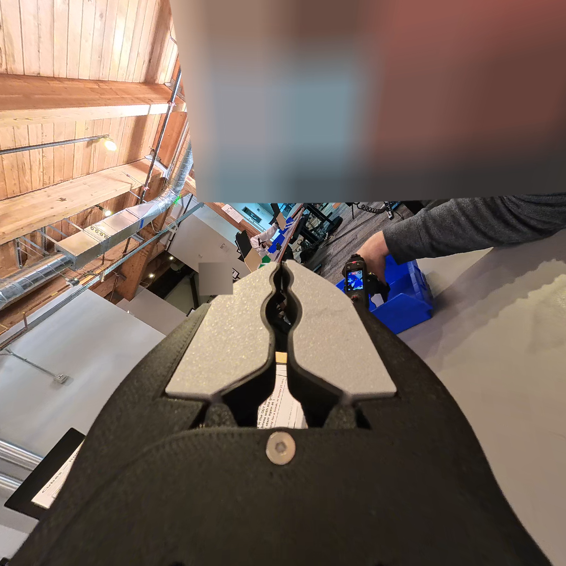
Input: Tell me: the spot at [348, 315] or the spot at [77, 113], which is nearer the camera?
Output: The spot at [348, 315].
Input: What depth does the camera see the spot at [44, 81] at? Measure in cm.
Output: Approx. 213 centimetres.
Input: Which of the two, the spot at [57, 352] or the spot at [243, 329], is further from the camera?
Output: The spot at [57, 352].
